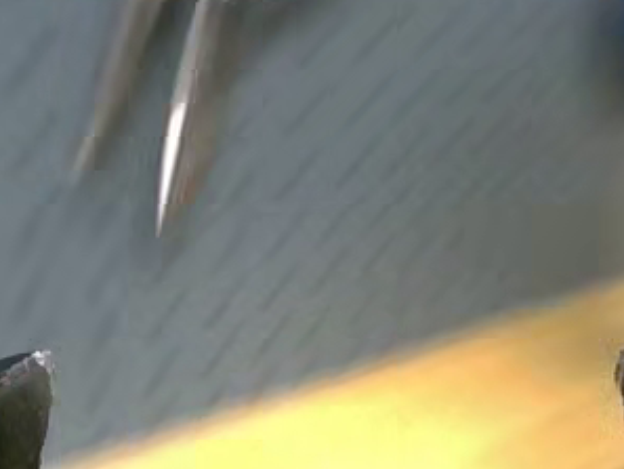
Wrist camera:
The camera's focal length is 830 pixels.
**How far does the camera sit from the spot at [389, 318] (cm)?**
About 37.0 cm.

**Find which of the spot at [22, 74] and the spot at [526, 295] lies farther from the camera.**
Looks like the spot at [526, 295].

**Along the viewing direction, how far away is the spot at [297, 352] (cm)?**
Estimated at 34.2 cm.

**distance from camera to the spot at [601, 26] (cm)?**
The spot at [601, 26] sits about 35.8 cm away.

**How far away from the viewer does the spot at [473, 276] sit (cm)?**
It's about 39.3 cm away.

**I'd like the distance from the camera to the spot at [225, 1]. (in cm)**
About 24.1 cm from the camera.

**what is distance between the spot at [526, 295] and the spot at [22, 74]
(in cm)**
Somewhere around 29.1 cm.

